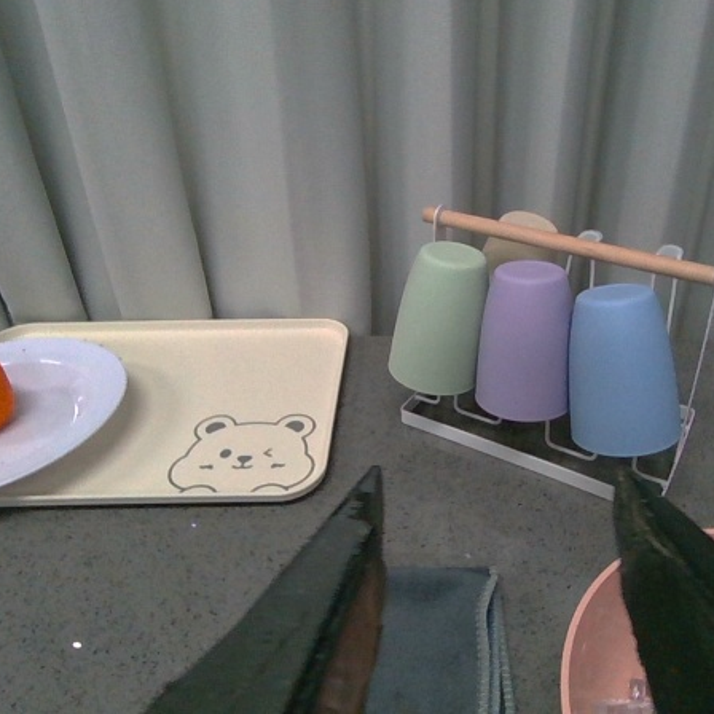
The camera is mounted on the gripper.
Say the move that gets the fingers lined up with the pink basin at (603, 651). Answer in m. Reply in plain English.
Answer:
Lining the jaws up with the pink basin at (603, 651) requires a translation of 0.08 meters to the right and 0.22 meters down.
How much reach is still needed along the approach axis to get level with the pink basin at (603, 651) (m)? Reply in plain English.
Answer:
In the pointing direction, the distance still to close between the jaws and the pink basin at (603, 651) is 0.12 meters.
